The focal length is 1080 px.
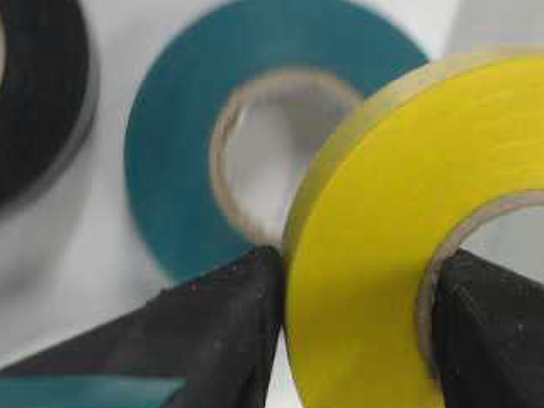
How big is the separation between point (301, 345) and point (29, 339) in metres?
0.116

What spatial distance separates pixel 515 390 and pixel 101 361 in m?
0.042

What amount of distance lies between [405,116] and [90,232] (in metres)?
0.124

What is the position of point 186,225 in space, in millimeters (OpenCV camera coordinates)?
(-18, 4, 225)

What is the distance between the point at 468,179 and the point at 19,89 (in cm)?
11.9

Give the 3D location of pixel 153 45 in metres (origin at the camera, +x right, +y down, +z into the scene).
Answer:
(-0.026, -0.035, 0.244)

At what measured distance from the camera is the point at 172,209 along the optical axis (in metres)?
0.224

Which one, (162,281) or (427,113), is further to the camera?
(162,281)

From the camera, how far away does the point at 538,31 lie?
0.249m

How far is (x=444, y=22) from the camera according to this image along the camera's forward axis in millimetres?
250

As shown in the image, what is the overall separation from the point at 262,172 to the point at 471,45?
60 mm

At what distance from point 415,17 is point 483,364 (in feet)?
0.496

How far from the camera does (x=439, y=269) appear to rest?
5.50 inches

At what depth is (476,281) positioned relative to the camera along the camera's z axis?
123 mm

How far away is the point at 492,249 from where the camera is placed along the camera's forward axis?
235 millimetres

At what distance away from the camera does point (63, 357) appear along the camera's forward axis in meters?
0.112

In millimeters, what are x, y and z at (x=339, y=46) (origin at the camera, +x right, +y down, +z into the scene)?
(14, -34, 232)

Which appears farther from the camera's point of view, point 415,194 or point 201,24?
point 201,24

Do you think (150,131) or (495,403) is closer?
(495,403)

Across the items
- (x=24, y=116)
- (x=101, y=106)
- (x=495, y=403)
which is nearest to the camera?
(x=495, y=403)

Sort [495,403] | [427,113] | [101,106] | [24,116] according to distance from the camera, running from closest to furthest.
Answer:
[495,403] < [427,113] < [24,116] < [101,106]

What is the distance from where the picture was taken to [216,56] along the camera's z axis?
23.0 cm

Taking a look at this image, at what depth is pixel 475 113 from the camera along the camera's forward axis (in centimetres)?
13.1
